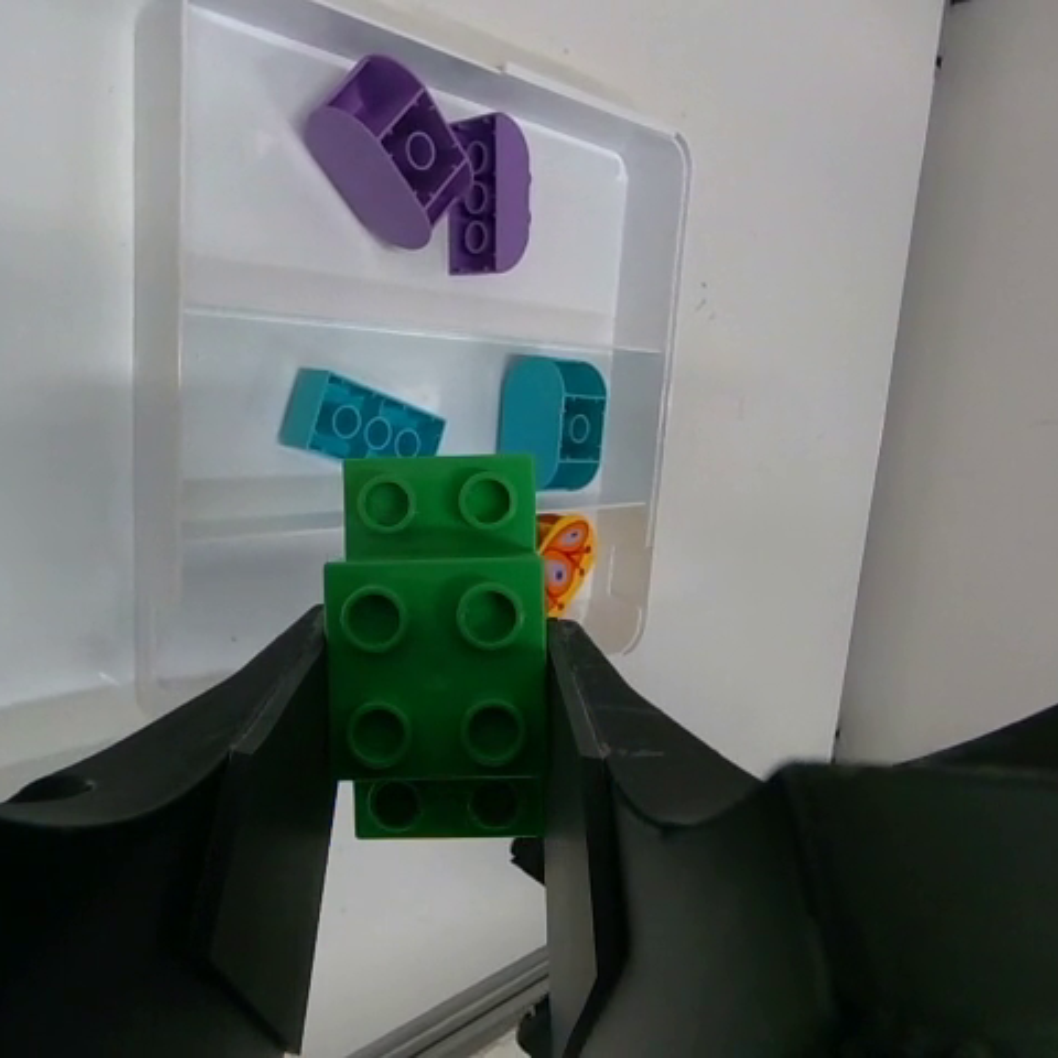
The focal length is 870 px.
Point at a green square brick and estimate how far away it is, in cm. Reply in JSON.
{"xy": [437, 640], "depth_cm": 12.7}
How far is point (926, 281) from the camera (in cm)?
76.5
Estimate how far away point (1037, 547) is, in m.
0.71
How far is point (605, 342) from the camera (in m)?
0.47
